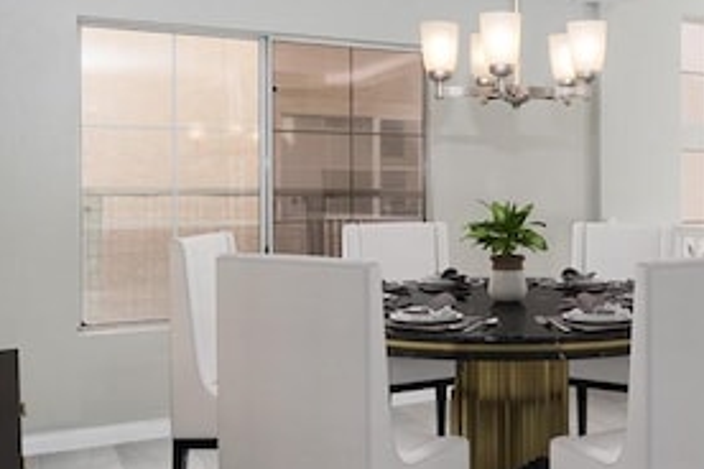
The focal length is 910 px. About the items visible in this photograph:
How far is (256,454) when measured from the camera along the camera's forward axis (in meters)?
2.35

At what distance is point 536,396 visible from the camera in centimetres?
298

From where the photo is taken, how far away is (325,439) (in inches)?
87.1

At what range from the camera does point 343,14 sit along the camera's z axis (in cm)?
492

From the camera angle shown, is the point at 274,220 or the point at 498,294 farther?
the point at 274,220

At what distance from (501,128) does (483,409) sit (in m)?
2.59

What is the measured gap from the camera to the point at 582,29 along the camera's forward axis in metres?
3.09

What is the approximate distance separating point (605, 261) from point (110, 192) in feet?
7.89

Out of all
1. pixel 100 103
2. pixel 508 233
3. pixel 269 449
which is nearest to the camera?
pixel 269 449

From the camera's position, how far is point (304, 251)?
5.04 m

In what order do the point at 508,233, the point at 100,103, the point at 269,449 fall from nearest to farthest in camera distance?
the point at 269,449 < the point at 508,233 < the point at 100,103

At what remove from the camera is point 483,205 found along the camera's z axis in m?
5.23

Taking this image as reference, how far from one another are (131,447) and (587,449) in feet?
9.19

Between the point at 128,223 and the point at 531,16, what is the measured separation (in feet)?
8.24

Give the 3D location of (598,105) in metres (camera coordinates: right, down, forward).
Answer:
(1.48, -0.78, 5.33)

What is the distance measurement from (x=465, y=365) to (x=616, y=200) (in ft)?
8.99

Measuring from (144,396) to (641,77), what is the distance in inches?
130

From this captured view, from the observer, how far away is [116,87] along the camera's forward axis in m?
4.67

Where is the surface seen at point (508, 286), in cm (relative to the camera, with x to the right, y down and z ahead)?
(54, 18, 311)

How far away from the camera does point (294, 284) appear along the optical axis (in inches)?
87.8

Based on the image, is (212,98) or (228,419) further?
(212,98)

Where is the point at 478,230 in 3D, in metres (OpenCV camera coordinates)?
(0.44, -0.01, 3.12)

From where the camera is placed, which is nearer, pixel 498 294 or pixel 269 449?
pixel 269 449
